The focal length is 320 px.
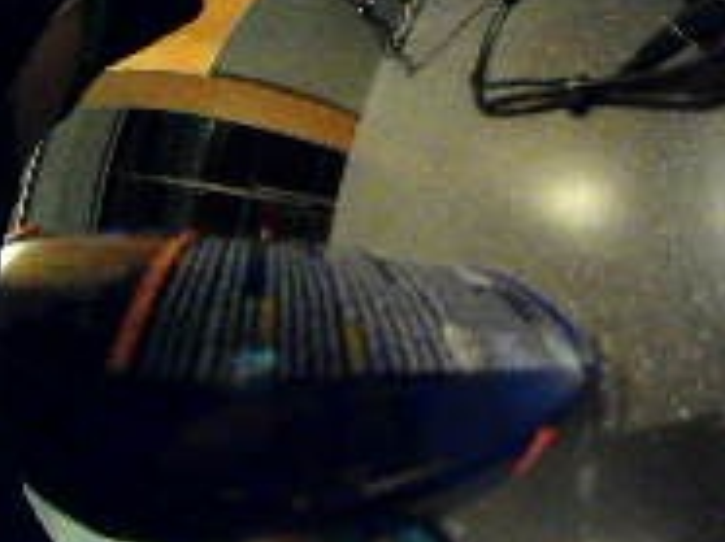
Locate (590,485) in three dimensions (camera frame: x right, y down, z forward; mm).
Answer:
(67, 69, 66)

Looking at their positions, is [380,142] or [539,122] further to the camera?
[380,142]

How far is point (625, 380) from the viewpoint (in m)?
0.066

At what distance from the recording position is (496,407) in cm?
4.9

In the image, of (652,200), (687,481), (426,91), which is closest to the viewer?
(687,481)

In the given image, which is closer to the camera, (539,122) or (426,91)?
(539,122)

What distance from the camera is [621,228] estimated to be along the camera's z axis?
7.5cm

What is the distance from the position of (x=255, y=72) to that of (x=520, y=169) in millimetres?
332

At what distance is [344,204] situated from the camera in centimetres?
34.4

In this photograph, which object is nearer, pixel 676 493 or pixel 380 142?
pixel 676 493

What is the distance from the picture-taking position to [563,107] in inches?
3.94

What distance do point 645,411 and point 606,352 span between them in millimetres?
23

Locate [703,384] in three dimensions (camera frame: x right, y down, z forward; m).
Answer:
(0.083, 0.028, 0.043)

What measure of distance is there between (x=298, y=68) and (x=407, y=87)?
0.155m

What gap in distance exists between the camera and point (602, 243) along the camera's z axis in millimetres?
81

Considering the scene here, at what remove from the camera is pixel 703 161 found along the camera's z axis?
50mm

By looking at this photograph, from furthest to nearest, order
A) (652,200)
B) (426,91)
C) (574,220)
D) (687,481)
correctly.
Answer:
(426,91) → (574,220) → (652,200) → (687,481)

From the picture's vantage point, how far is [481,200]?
0.142 metres

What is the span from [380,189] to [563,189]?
0.582ft

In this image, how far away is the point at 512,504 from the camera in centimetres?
9.3

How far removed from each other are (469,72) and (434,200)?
0.091 meters

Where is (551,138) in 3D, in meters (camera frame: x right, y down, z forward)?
(0.073, -0.057, 0.107)
